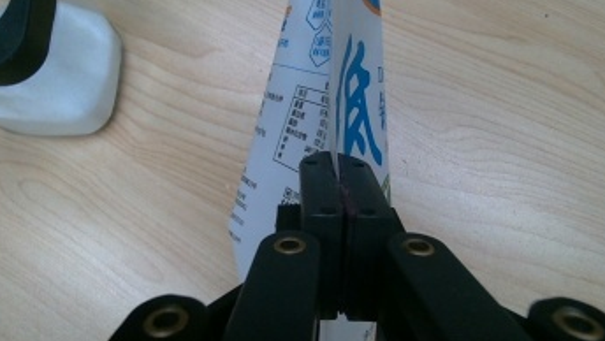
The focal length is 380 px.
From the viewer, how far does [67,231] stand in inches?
8.33

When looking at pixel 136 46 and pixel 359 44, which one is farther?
pixel 136 46

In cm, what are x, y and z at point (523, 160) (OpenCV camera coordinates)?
(12.5, -0.5, 21.6)

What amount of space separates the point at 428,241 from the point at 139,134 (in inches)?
7.69

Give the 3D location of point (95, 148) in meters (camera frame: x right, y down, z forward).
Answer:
(-0.121, -0.013, 0.223)

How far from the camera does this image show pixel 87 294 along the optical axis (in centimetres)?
20.3

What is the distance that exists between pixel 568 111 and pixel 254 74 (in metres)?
0.187

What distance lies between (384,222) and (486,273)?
0.505 feet

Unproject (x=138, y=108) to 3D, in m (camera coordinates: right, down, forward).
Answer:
(-0.099, -0.038, 0.229)

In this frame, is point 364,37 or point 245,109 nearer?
point 364,37

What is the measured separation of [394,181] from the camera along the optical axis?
0.215 m

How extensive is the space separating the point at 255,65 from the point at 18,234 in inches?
6.54

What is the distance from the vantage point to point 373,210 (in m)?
0.081

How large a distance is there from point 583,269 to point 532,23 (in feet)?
0.487

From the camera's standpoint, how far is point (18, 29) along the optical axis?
15.0 centimetres

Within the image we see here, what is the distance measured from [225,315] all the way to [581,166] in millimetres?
228

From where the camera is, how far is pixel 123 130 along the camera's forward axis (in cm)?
22.5

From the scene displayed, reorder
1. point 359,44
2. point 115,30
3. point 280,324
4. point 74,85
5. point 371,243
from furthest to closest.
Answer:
point 115,30 → point 74,85 → point 359,44 → point 371,243 → point 280,324

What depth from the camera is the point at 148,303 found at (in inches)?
2.38

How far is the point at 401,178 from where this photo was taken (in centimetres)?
21.5

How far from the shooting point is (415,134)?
221mm

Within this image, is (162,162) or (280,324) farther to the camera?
(162,162)

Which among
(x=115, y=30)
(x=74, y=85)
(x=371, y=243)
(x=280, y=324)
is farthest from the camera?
(x=115, y=30)
